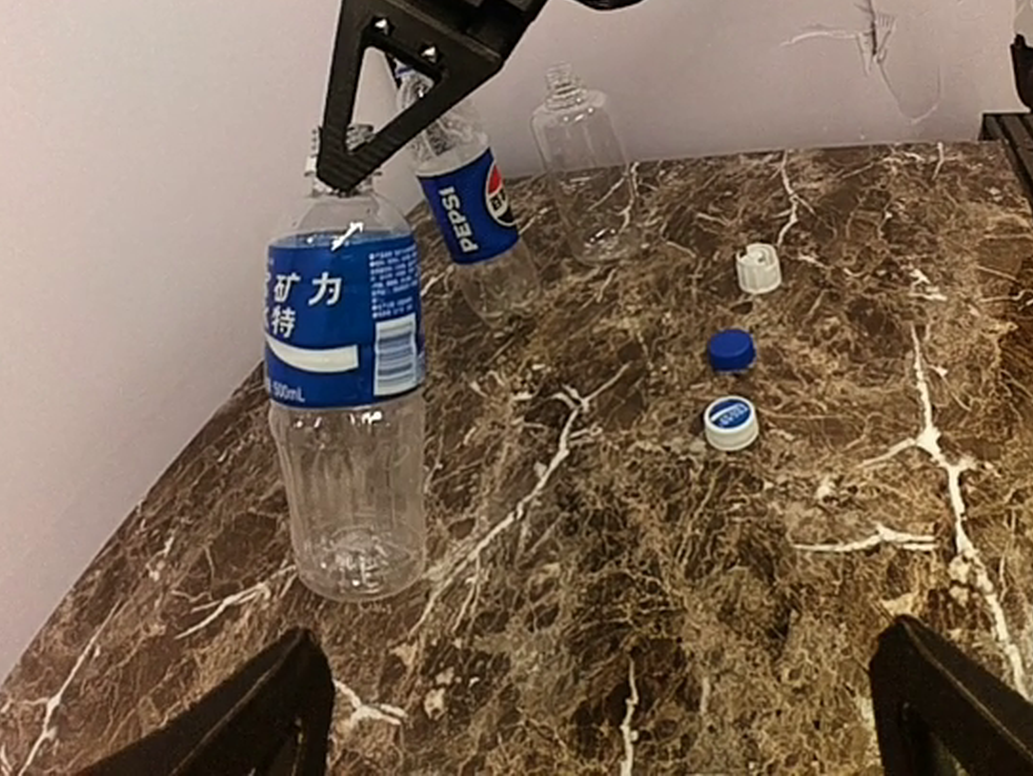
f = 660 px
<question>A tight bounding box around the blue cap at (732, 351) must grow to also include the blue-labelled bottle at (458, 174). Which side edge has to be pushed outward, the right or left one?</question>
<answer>Left</answer>
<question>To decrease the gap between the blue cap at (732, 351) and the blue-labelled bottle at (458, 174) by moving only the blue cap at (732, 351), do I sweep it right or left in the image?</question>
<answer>Left</answer>
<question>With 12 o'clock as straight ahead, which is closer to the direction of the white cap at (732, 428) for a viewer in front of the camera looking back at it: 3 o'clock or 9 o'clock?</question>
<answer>9 o'clock</answer>
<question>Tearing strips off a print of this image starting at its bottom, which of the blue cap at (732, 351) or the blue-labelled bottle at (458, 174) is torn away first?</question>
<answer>The blue cap</answer>
